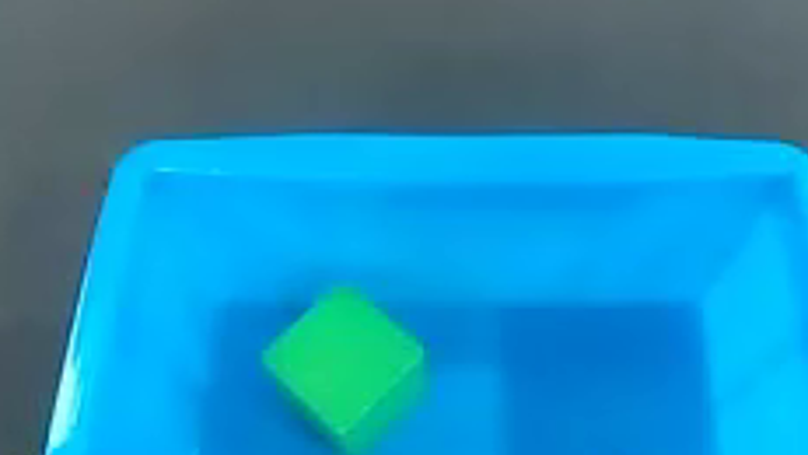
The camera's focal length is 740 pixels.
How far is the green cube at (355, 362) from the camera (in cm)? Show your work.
Actual span ≈ 3.4 cm
Edge pixels: (301, 417), (398, 320)
Span in pixels = sqrt((398 - 301)^2 + (417 - 320)^2) = 137 px
Depth = focal length * actual span / span in pixels = 740 * 3.4 / 137 = 18.4 cm
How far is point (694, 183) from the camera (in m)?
0.158
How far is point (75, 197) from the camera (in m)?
0.255
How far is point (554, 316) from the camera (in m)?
0.207
